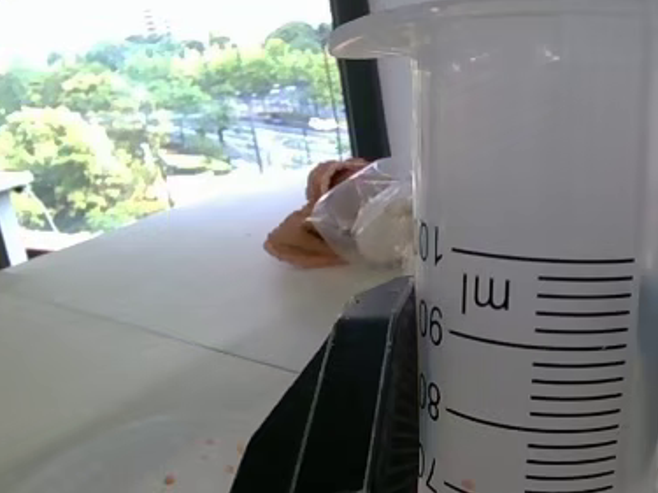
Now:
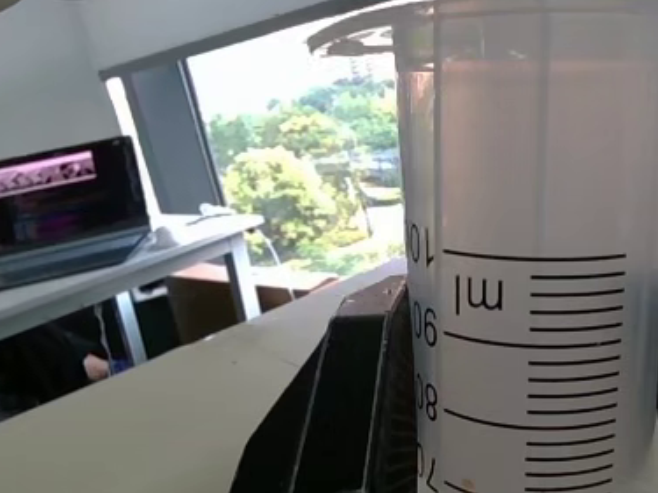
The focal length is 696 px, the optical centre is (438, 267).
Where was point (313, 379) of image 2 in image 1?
on the gripper
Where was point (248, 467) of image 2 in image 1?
on the gripper
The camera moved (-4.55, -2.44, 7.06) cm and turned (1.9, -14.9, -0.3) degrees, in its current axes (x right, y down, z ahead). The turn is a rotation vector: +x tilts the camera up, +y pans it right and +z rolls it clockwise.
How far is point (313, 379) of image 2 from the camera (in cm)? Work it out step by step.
In image 1: it moves with the camera, so can't triangulate
Estimated depth ≈ 7.2 cm
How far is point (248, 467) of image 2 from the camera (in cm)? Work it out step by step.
In image 1: it moves with the camera, so can't triangulate
Estimated depth ≈ 6.3 cm
